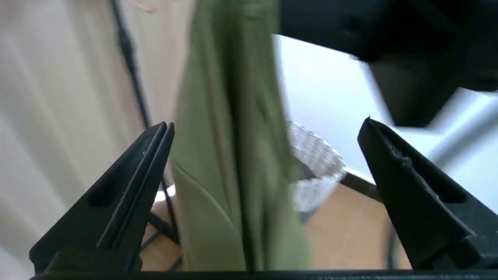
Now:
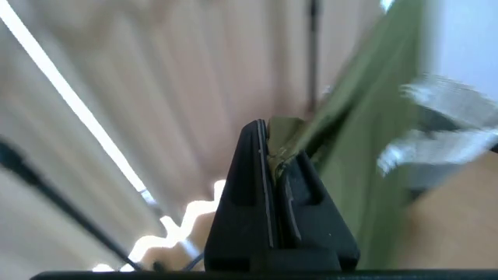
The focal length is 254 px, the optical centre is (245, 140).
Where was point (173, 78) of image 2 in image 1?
out of view
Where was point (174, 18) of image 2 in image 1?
out of view
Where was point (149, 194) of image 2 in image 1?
out of view
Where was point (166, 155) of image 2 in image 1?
out of view
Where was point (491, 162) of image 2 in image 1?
[343, 196]
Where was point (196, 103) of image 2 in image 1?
out of view
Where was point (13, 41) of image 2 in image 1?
out of view
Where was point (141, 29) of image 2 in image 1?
out of view
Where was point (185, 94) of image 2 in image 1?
out of view
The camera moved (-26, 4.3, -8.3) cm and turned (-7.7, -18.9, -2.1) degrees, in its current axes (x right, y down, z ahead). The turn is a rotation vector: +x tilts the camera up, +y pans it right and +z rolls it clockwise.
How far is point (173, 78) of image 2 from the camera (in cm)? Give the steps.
Match in image 1: out of view, so can't triangulate
Depth ≈ 81.0 cm
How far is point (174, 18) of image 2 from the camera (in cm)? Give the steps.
Match in image 1: out of view, so can't triangulate
Depth ≈ 71.9 cm
